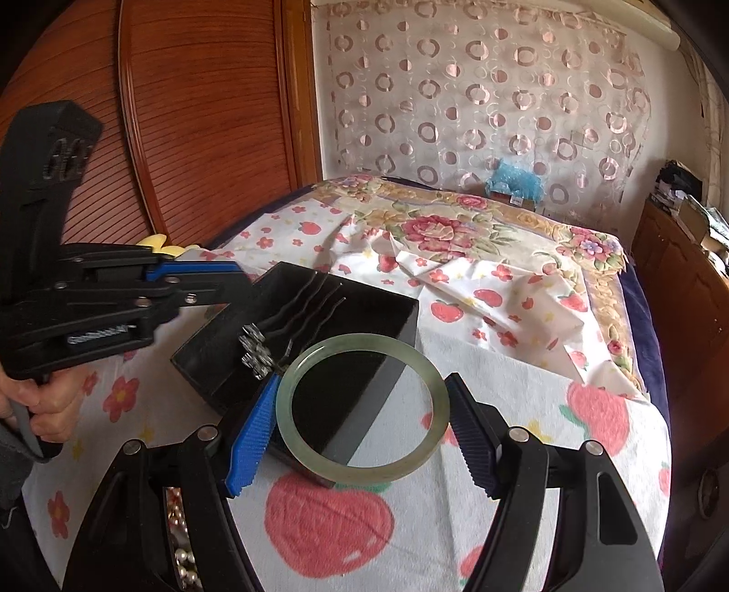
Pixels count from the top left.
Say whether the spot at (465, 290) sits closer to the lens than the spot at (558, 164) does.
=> Yes
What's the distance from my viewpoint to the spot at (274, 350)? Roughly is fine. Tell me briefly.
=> 21 cm from the camera.
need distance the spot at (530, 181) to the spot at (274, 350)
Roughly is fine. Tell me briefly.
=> Around 185 cm, point to point.
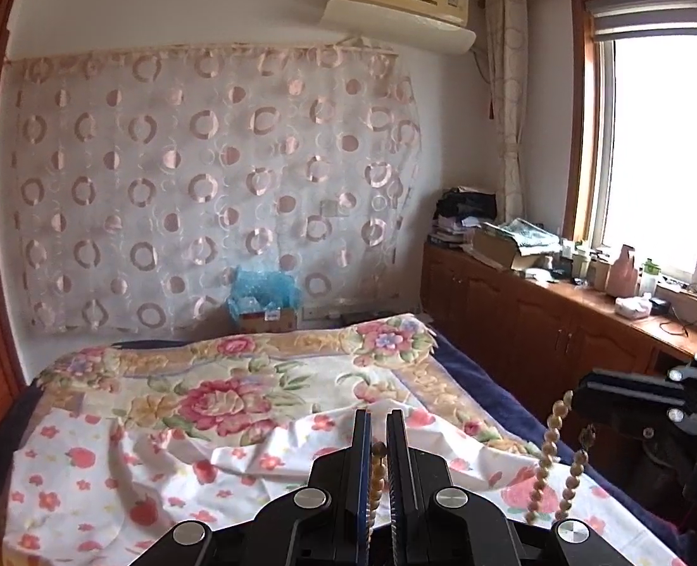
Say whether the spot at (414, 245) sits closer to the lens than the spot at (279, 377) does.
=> No
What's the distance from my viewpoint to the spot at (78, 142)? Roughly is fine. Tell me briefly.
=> 150 cm from the camera.
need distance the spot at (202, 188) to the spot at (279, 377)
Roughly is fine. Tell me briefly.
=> Around 112 cm, point to point.
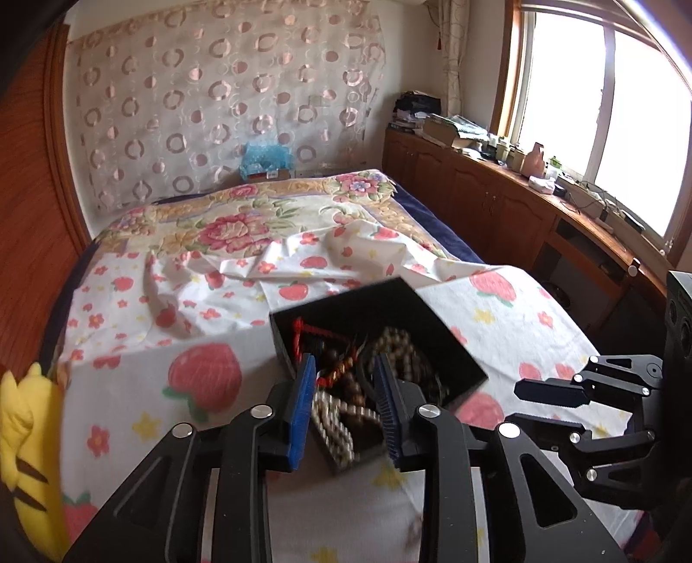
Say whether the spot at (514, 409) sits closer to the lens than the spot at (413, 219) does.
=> Yes
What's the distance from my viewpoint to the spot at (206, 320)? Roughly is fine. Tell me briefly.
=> 54 cm from the camera.
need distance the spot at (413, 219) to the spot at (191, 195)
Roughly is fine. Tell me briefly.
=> Around 106 cm, point to point.
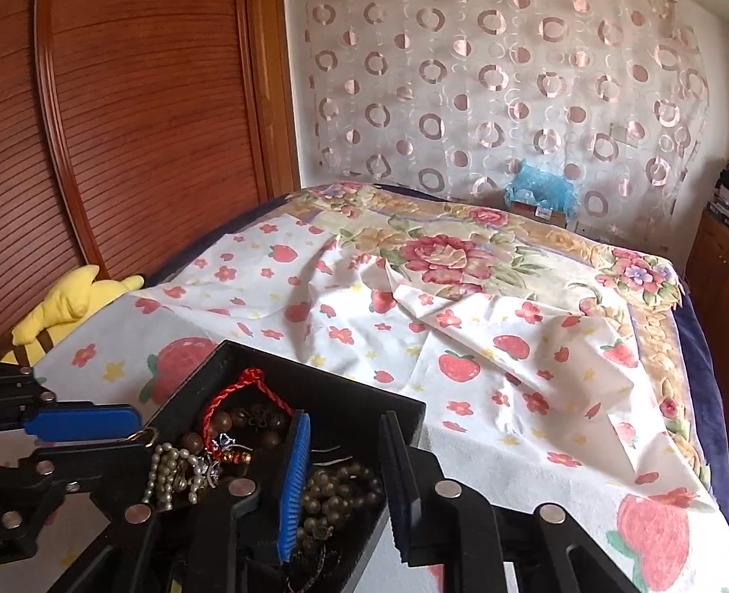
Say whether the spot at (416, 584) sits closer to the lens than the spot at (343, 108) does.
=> Yes
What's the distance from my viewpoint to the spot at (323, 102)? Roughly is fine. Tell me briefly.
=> 187 cm from the camera.
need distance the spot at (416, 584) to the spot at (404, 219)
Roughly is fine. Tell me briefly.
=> Around 111 cm, point to point.
